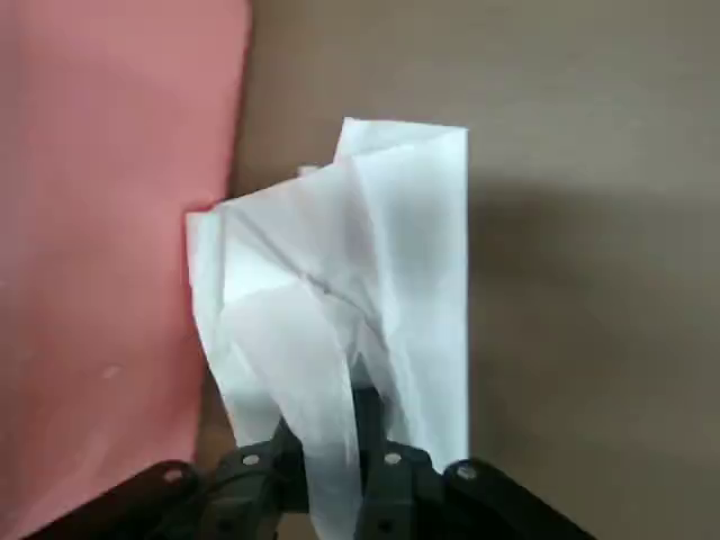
For the log: distance between the spot at (434, 54) and the spot at (587, 347)? Answer in inches.

4.3

camera to the spot at (434, 54) distance pls
Answer in inches.

5.6

The spot at (587, 347) vs the spot at (340, 471), which is nearer the lens?

spot at (340, 471)

